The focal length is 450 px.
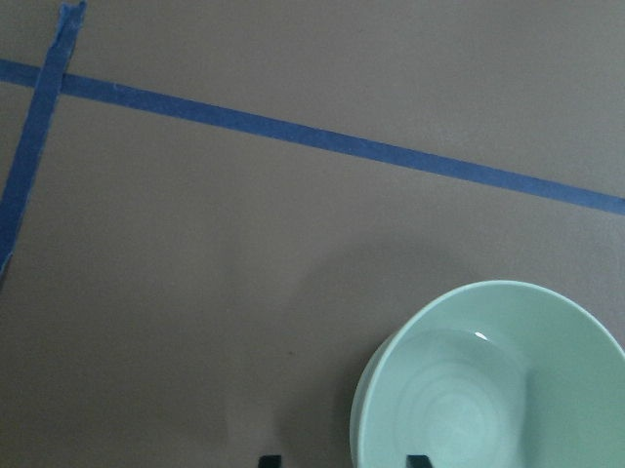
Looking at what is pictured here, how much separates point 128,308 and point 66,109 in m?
0.091

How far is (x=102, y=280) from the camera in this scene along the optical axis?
18.5 cm

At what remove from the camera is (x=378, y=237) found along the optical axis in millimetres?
217

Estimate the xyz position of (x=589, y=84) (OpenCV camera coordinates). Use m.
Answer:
(0.164, -0.091, 0.269)

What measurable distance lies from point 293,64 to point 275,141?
0.141ft

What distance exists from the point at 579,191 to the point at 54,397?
0.272 m

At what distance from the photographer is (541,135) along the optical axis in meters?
0.253

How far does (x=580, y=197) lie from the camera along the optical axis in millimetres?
250

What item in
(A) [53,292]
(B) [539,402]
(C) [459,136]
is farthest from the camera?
(C) [459,136]

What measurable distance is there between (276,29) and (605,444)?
0.798 ft

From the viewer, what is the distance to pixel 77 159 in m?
0.193

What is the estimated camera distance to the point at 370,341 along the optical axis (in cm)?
20.6

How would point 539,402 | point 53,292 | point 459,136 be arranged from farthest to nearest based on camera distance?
point 459,136 → point 539,402 → point 53,292

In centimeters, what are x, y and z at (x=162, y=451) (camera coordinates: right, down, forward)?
(-5.9, 8.4, 17.7)

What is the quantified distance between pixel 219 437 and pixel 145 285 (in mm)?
69

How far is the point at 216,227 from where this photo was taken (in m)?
0.200

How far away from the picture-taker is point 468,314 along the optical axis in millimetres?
207

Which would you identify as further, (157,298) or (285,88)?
(285,88)

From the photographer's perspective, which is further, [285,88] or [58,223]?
[285,88]

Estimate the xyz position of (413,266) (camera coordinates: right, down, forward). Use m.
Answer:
(0.048, 0.014, 0.218)

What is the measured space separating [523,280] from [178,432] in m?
0.177

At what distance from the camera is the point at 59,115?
0.195 m
